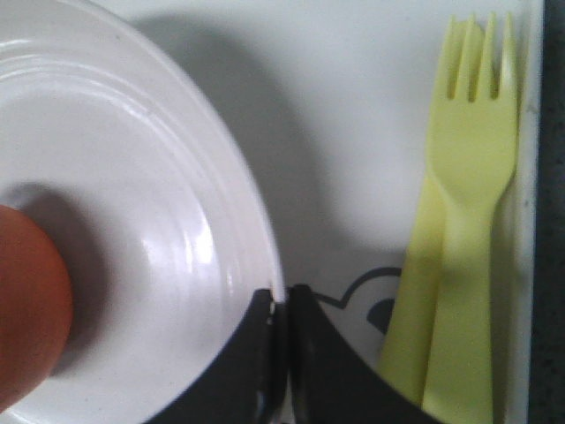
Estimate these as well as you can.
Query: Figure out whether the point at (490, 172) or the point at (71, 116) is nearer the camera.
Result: the point at (490, 172)
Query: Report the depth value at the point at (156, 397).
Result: 150 millimeters
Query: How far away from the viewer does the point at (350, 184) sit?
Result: 152 millimeters
